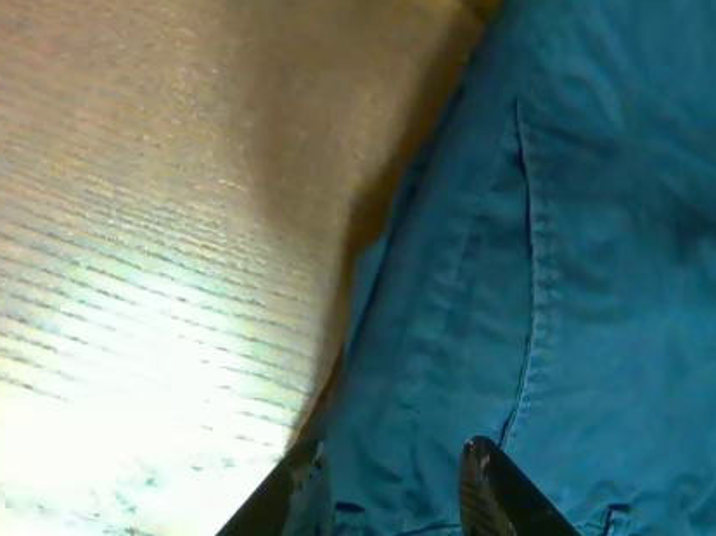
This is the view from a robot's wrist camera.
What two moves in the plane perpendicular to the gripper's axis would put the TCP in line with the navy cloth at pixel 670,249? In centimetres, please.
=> 11.7 cm right; 2.6 cm down
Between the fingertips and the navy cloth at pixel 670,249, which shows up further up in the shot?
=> the navy cloth at pixel 670,249
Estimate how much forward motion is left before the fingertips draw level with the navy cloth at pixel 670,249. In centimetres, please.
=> 14.8 cm
